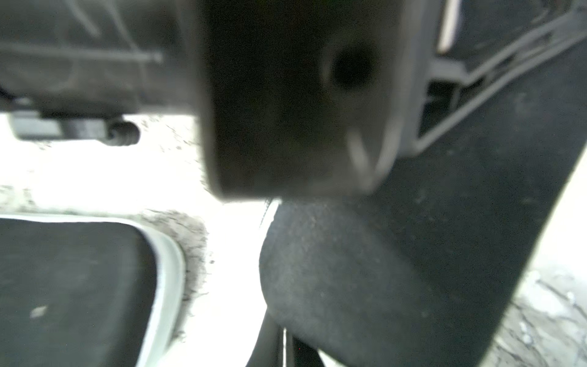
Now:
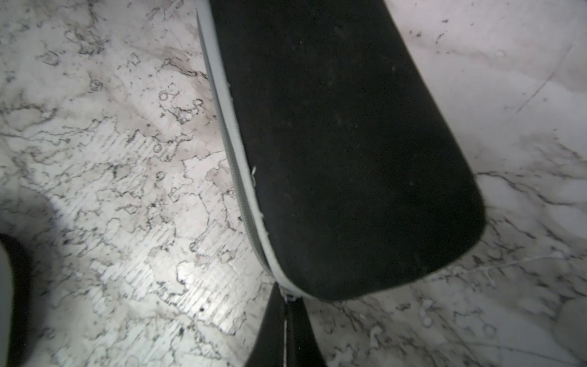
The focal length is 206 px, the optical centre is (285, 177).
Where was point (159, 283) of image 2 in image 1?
hidden
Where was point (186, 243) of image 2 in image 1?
hidden
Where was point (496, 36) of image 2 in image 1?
out of view
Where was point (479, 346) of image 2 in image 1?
out of view
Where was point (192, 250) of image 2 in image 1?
hidden
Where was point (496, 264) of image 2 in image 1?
out of view
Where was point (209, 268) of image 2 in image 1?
hidden
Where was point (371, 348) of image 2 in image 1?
out of view
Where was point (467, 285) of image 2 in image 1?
out of view
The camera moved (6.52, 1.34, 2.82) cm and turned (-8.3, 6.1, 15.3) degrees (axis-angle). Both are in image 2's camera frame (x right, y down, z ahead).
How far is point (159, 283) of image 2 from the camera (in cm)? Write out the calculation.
Same point in image 1: hidden, so can't triangulate
Depth ≈ 11.1 cm
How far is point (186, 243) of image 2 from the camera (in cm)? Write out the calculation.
Same point in image 1: hidden, so can't triangulate
Depth ≈ 11.4 cm
